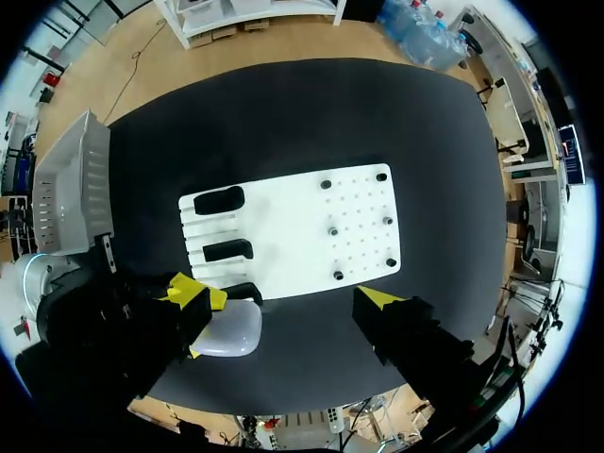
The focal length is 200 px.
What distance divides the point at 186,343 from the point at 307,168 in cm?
23.2

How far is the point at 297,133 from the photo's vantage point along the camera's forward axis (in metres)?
0.250

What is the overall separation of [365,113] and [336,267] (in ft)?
0.739

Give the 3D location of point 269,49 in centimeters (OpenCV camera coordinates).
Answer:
(-3.2, -26.9, 22.8)

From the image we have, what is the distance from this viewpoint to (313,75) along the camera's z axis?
0.803ft

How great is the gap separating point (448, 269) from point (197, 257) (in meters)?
0.410

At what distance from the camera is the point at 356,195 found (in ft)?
0.817

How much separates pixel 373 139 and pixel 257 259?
0.231m

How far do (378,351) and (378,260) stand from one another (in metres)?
0.207

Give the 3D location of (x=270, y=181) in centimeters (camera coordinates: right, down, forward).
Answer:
(-2.4, -4.8, 24.6)

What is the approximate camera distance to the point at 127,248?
0.251 m

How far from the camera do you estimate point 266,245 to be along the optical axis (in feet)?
0.817

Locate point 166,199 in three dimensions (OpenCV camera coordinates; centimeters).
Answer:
(-18.0, -3.0, 25.1)

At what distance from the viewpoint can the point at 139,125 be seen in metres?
0.242

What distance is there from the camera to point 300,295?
0.852 feet

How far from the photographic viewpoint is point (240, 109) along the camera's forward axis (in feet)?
0.809

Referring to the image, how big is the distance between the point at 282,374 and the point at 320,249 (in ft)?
0.770

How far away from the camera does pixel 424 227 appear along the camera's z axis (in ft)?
0.851
